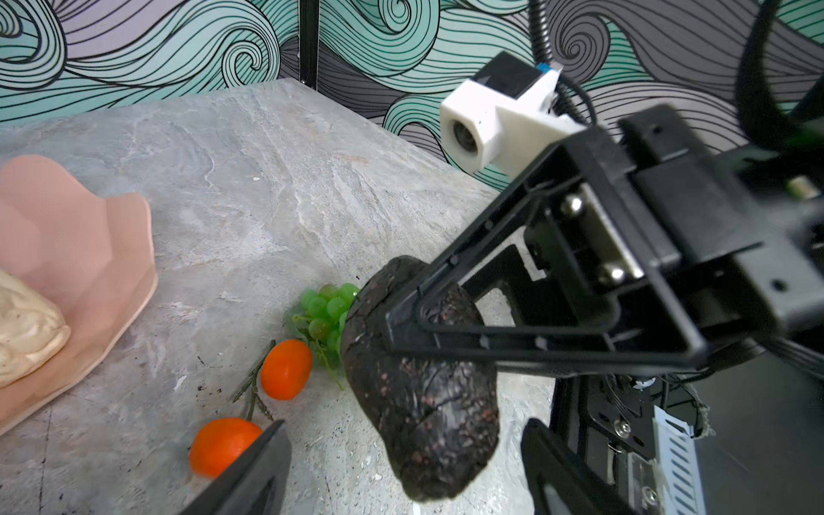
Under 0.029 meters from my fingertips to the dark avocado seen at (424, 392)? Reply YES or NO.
YES
